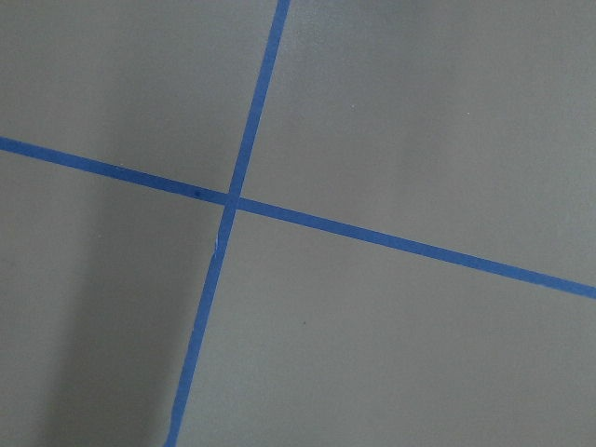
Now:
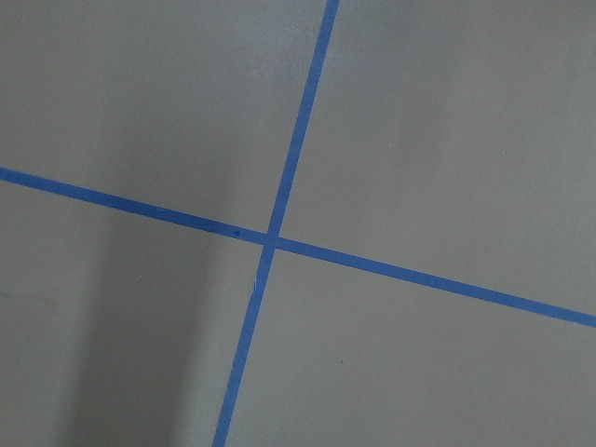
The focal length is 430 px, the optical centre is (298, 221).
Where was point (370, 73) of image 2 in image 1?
[332, 32]
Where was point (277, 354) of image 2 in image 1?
[238, 315]
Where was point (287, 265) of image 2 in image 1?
[249, 226]
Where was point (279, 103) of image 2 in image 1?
[240, 62]
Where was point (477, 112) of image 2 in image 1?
[442, 72]
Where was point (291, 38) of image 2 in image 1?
out of view
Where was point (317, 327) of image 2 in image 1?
[279, 288]
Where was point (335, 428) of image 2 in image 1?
[298, 391]
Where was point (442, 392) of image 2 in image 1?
[407, 355]
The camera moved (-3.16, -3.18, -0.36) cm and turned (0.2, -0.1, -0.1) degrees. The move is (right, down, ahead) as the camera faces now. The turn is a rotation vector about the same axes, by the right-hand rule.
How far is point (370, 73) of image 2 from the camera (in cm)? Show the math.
Same point in image 1: (332, 32)
Lens distortion: small
With the camera's turn undone = (332, 32) rotated by (-0.2, 0.1, 0.1) degrees = (333, 34)
Shift in y = 34 - 73 = -39 px
Pixels from centre = 34 - 221 = -187 px
Depth = (focal length · move down - pixels from centre · move ahead) / shift = (430 · (-3.18) - (-187) · (-0.36)) / (-39) = (-1367.4 - 67.32) / (-39) = -1434.72 / (-39) = 36.8 cm
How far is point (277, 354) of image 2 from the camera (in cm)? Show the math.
Same point in image 1: (238, 315)
Lens distortion: small
With the camera's turn undone = (238, 315) rotated by (-0.2, 0.1, 0.1) degrees = (239, 316)
Shift in x = 239 - 277 = -38 px
Pixels from centre = 239 - 298 = -59 px
Depth = (focal length · move right - pixels from centre · move ahead) / shift = (430 · (-3.16) - (-59) · (-0.36)) / (-38) = (-1358.8 - 21.24) / (-38) = -1380.04 / (-38) = 36.3 cm
